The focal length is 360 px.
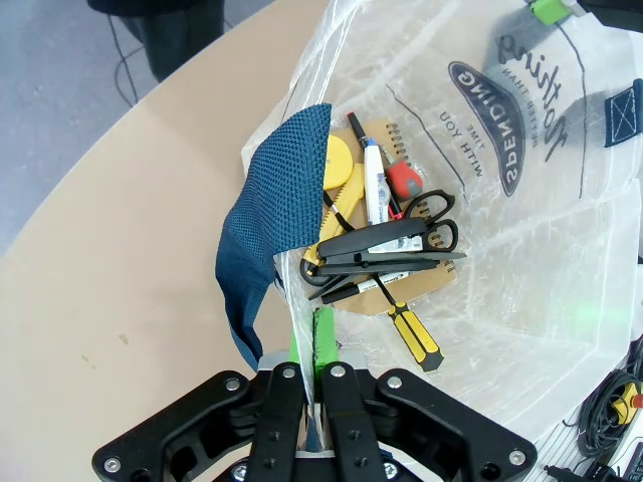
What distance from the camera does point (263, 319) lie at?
0.389m

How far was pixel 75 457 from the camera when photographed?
0.320 metres

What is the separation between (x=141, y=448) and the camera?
0.240 ft

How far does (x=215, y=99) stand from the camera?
1.320ft

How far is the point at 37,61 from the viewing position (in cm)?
106.1

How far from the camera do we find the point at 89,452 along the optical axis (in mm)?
326

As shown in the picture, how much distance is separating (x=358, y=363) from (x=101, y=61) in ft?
4.999

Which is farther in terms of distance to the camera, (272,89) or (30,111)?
(30,111)

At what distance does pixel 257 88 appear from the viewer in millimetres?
415

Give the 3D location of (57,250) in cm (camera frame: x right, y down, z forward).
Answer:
(-29.4, 0.2, 34.7)

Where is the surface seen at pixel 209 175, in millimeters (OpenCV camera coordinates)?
(-117, -83, 394)

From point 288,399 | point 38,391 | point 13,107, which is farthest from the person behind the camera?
point 13,107

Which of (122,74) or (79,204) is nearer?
(79,204)

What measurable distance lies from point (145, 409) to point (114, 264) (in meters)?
0.165

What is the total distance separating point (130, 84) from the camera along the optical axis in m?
1.150

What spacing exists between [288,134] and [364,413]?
82 millimetres

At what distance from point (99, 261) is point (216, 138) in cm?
19.4
